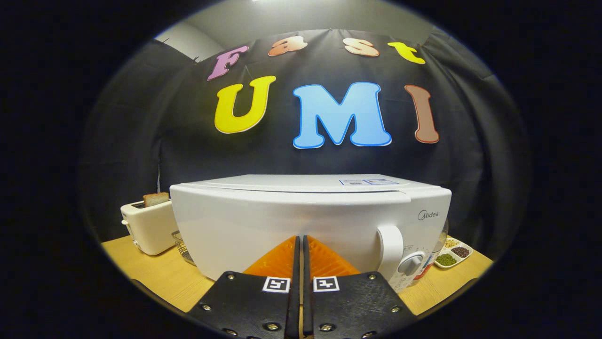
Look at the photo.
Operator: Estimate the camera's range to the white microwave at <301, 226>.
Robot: Approximately 5.4 inches.
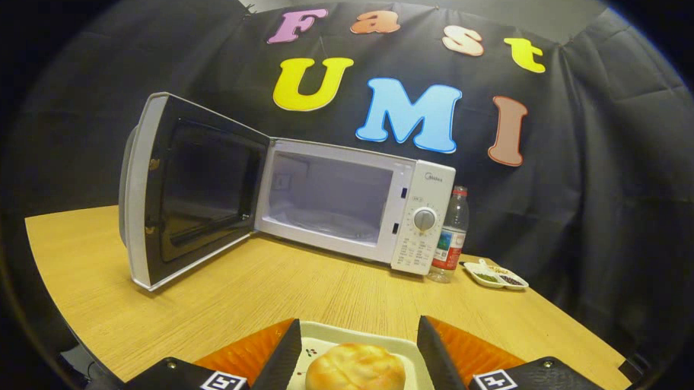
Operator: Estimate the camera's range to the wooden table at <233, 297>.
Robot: Approximately 10.0 inches.
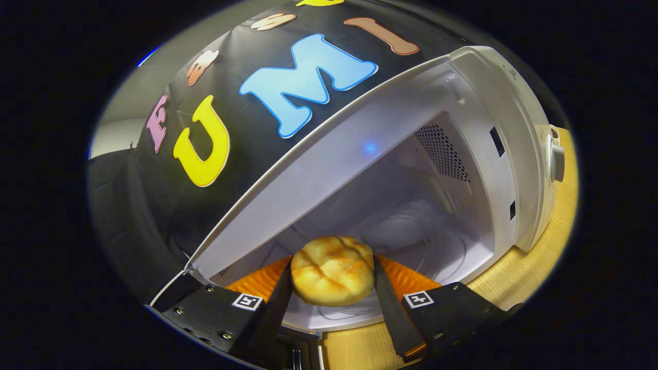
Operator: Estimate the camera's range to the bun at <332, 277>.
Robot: Approximately 3.9 inches.
